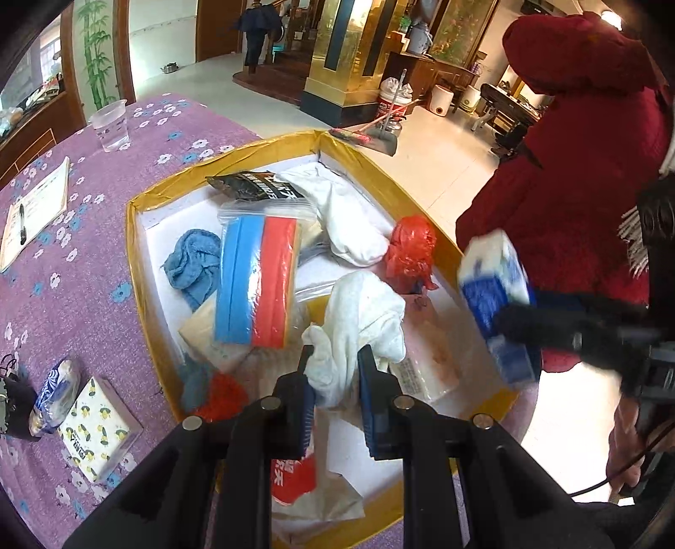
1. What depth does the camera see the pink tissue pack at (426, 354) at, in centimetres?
That's 15.2 centimetres.
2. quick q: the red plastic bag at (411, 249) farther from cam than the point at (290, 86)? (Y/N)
N
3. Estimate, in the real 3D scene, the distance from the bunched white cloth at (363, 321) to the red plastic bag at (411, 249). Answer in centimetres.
About 9.9 centimetres apart.
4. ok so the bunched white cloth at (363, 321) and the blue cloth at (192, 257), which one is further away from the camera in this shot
The blue cloth, it's more distant.
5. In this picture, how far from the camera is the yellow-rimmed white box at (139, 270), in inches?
Roughly 6.2 inches.
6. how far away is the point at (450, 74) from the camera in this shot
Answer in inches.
About 99.5 inches.
